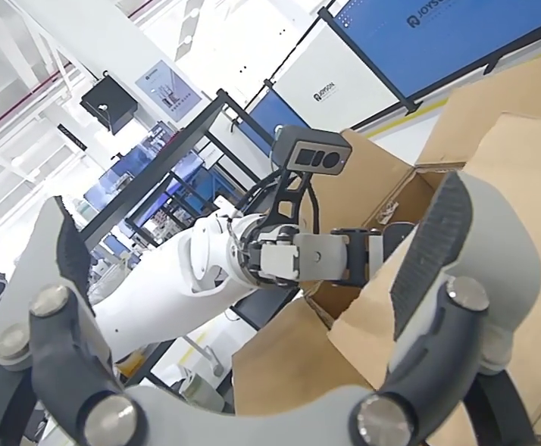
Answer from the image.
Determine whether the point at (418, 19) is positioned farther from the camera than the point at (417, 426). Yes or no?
yes

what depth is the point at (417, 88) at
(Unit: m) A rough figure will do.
The point at (417, 88) sits about 2.9 m away.

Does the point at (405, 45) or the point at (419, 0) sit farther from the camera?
The point at (405, 45), I'd say.

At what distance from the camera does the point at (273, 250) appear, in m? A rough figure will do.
It's roughly 0.3 m from the lens.

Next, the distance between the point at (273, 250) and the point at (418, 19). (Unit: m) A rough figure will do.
About 2.6 m, straight-line.

